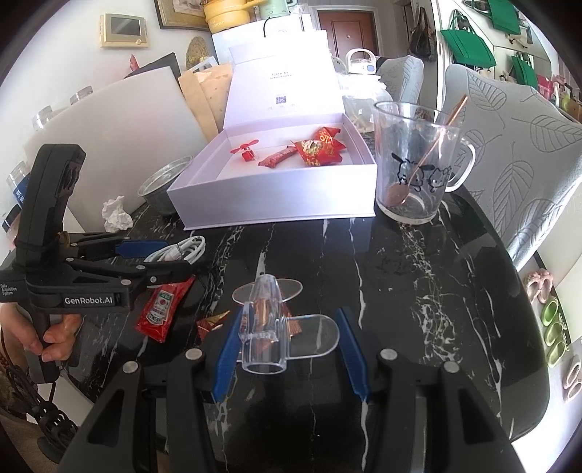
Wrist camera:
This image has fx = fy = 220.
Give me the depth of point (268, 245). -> Approx. 8.5 in
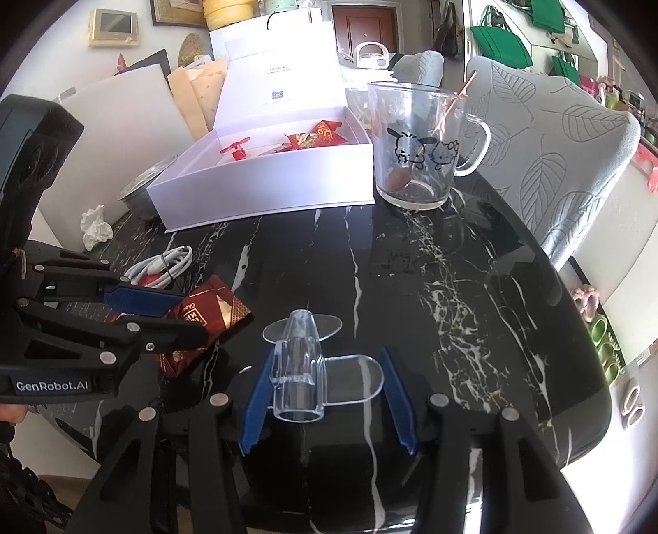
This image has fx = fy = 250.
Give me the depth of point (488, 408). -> Approx. 4.0 in
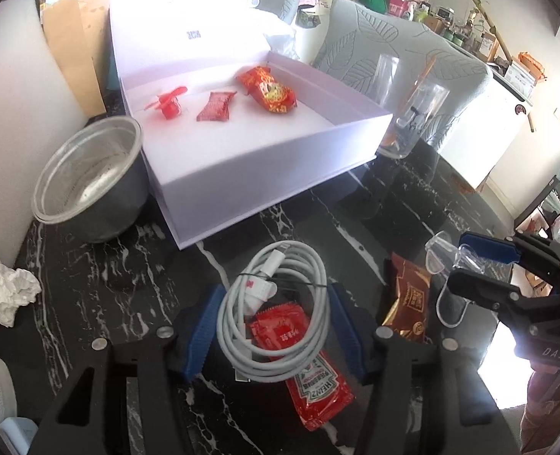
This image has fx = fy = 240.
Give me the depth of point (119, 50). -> Approx. 7.0 in
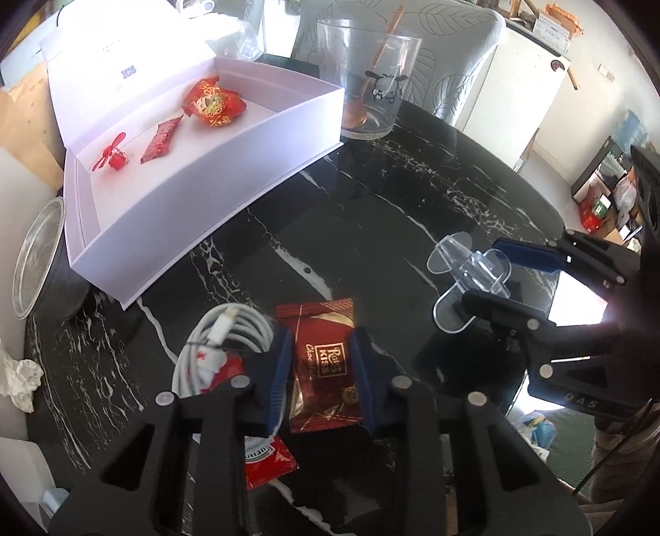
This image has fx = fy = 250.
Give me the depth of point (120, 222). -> Approx. 3.9 in
